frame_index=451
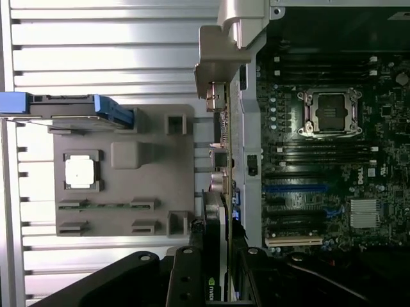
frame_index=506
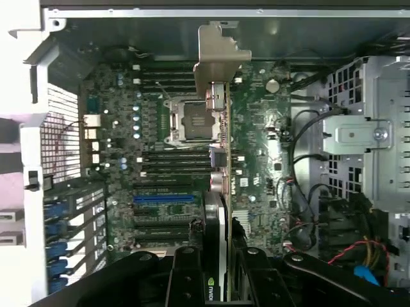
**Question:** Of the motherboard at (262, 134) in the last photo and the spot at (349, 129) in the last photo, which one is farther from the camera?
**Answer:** The motherboard at (262, 134) in the last photo

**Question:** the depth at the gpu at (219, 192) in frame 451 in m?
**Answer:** Approx. 0.152 m

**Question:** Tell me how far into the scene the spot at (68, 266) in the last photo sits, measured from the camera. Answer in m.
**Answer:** Approx. 0.274 m

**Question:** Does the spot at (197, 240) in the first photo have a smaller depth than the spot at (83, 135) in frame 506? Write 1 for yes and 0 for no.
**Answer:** 1

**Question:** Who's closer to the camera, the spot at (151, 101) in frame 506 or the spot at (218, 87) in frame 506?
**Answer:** The spot at (218, 87) in frame 506

